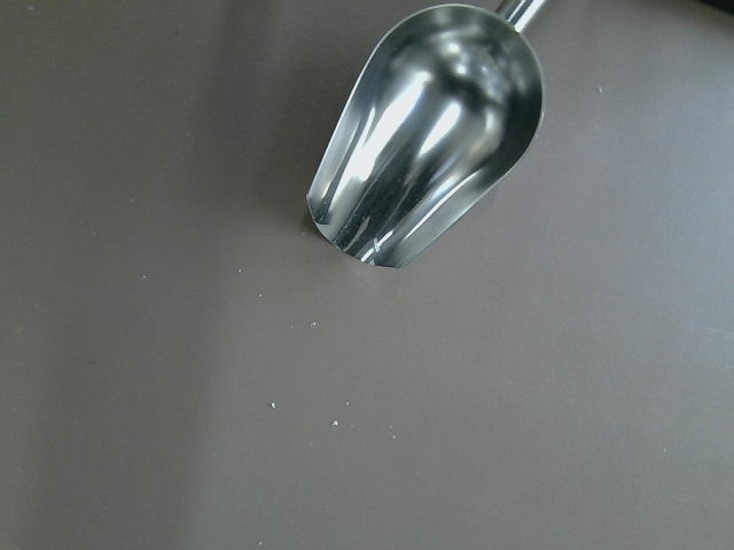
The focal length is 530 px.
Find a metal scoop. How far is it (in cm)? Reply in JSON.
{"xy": [423, 139], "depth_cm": 29.6}
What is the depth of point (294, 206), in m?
0.314
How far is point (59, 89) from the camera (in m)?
0.293
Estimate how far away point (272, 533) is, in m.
0.329
